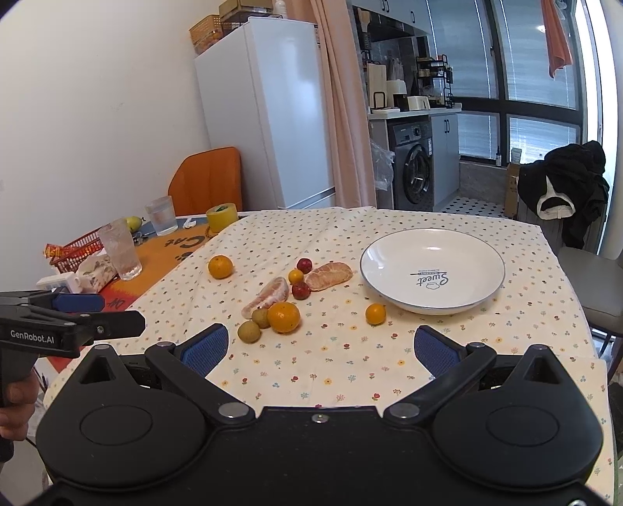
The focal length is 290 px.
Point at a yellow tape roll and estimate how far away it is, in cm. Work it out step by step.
Pixel: (224, 215)
Endpoints: (208, 222), (237, 213)
Span in pixels = √((237 - 208)² + (222 - 213)²) = 30 px
Real span ≈ 7.8 cm
Distance = focal length · real span / span in pixels = 290 · 7.8 / 30 = 75.4 cm
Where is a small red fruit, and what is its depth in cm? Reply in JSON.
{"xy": [303, 266], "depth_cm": 46.7}
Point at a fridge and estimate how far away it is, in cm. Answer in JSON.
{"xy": [260, 78], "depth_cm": 97.1}
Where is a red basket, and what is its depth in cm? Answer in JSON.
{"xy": [89, 243], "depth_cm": 61.3}
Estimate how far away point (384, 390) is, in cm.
26.0
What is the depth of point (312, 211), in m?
0.727
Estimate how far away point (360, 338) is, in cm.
33.3
